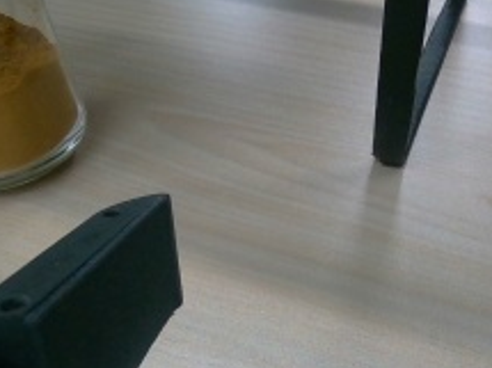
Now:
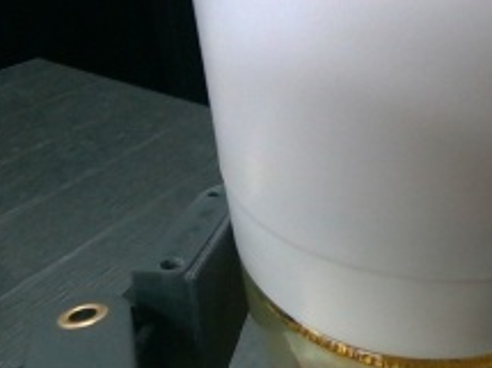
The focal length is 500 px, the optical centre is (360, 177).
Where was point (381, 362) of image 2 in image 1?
out of view
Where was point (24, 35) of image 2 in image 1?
out of view
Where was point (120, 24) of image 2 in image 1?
out of view
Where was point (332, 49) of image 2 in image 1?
out of view
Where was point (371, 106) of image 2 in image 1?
out of view
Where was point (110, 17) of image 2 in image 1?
out of view
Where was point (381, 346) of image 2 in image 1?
out of view
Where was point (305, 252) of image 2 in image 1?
out of view
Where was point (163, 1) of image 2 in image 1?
out of view
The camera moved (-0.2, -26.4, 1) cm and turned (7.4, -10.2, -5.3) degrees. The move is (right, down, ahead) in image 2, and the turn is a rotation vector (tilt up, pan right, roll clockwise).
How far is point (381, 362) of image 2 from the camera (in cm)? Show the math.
Match in image 1: out of view, so can't triangulate
Depth by eye ≈ 7.3 cm
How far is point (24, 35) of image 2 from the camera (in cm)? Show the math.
Match in image 1: out of view, so can't triangulate
Depth by eye ≈ 113.7 cm
